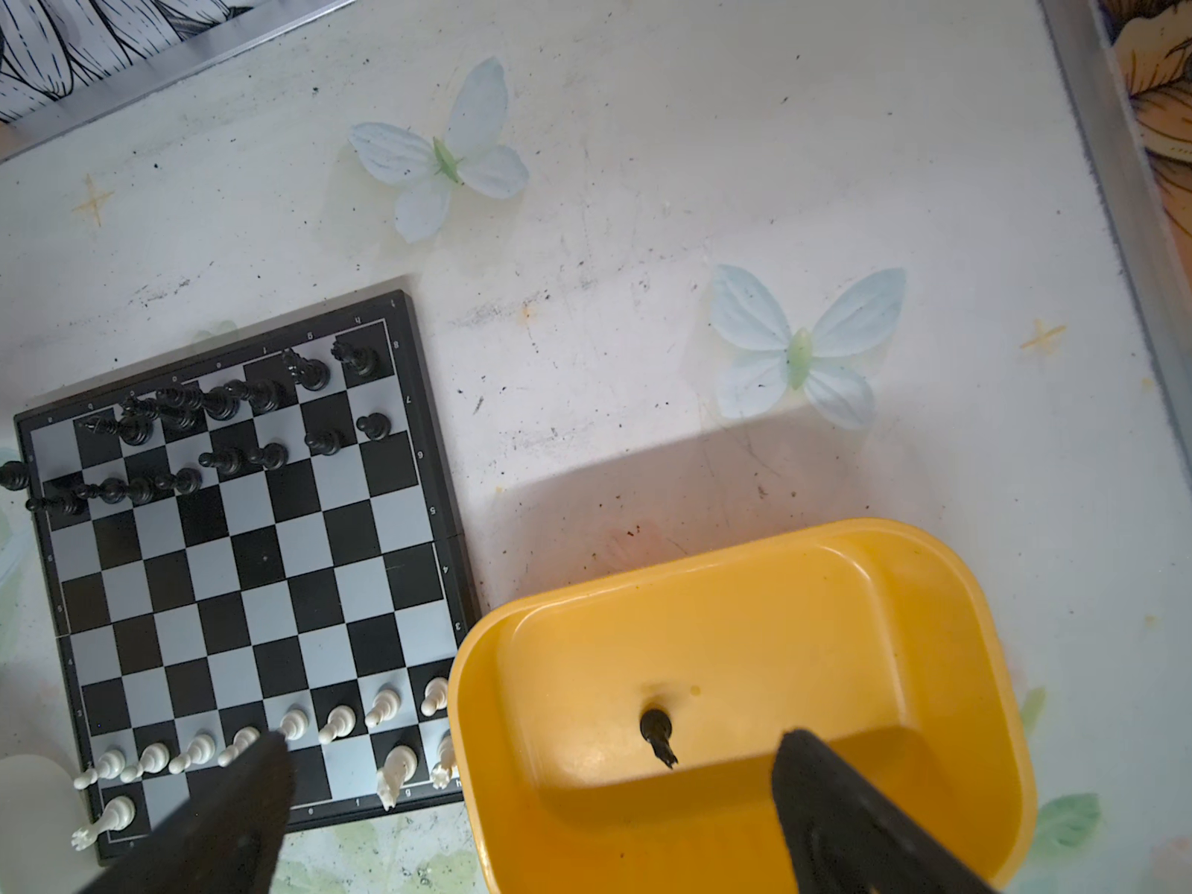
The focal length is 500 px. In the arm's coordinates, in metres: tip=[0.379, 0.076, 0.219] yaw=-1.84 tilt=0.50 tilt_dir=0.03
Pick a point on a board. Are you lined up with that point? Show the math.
Board: at (276, 591)
Spot straight below the gripper: (576, 588)
Offset right in the picture: about -0.188 m
Offset up in the picture: about -0.015 m
Picture right, in the arm's axes = (cos(yaw), sin(yaw)) = (cos(-1.84), sin(-1.84)) = (-0.266, -0.964)
Picture up, in the arm's axes = (-sin(yaw), cos(yaw)) = (0.964, -0.266)
Move = offset right * picture right + offset up * picture up = -0.188 * (-0.266, -0.964) + (-0.015) * (0.964, -0.266) = (0.036, 0.185) m
Goal = tip + move = (0.379, 0.076) + (0.036, 0.185) = (0.415, 0.261) m
Length of the move = sqrt(0.036^2 + 0.185^2) = 0.188 m
Lined up (within 0.02 m)? 0.188 >= 0.02, so no
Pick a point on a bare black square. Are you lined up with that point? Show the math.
Bare black square: at (376, 647)
Spot straight below the gripper: (576, 588)
Offset right in the picture: about -0.123 m
Offset up in the picture: about -0.045 m
Picture right, in the arm's axes = (cos(yaw), sin(yaw)) = (cos(-1.84), sin(-1.84)) = (-0.266, -0.964)
Picture up, in the arm's axes = (-sin(yaw), cos(yaw)) = (0.964, -0.266)
Move = offset right * picture right + offset up * picture up = -0.123 * (-0.266, -0.964) + (-0.045) * (0.964, -0.266) = (-0.011, 0.131) m
Goal = tip + move = (0.379, 0.076) + (-0.011, 0.131) = (0.368, 0.207) m
Length of the move = sqrt((-0.011)^2 + 0.131^2) = 0.131 m
Lined up (within 0.02 m)? 0.131 >= 0.02, so no
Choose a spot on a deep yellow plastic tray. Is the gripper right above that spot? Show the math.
Deep yellow plastic tray: at (828, 628)
Spot straight below the gripper: (576, 588)
Offset right in the picture: about 0.136 m
Offset up in the picture: about -0.030 m
Picture right, in the arm's axes = (cos(yaw), sin(yaw)) = (cos(-1.84), sin(-1.84)) = (-0.266, -0.964)
Picture up, in the arm's axes = (-sin(yaw), cos(yaw)) = (0.964, -0.266)
Move = offset right * picture right + offset up * picture up = 0.136 * (-0.266, -0.964) + (-0.030) * (0.964, -0.266) = (-0.065, -0.123) m
Goal = tip + move = (0.379, 0.076) + (-0.065, -0.123) = (0.314, -0.047) m
Length of the move = sqrt((-0.065)^2 + (-0.123)^2) = 0.139 m
Lined up (within 0.02 m)? 0.139 >= 0.02, so no
